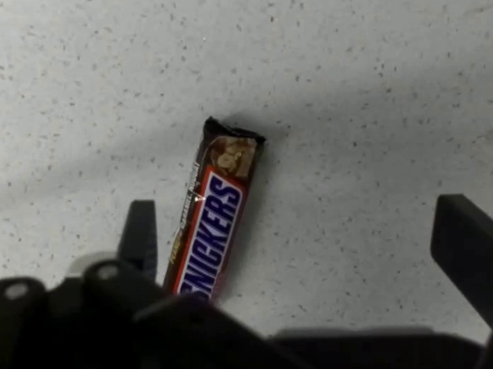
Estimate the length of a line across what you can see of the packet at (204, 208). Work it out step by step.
Actual span ≈ 3.1 cm
Edge pixels: (185, 203), (240, 220)
Apparent span = √((240 - 185)² + (220 - 203)²) = 58 px
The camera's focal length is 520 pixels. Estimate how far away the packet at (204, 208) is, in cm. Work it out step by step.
Depth = focal length · actual span / apparent span = 520 · 3.1 / 58 = 27.8 cm
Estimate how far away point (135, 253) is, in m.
0.125
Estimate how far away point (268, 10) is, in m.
0.268
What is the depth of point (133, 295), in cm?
10.3
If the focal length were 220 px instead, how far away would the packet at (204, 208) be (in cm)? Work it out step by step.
Depth = focal length · actual span / apparent span = 220 · 3.1 / 58 = 11.8 cm
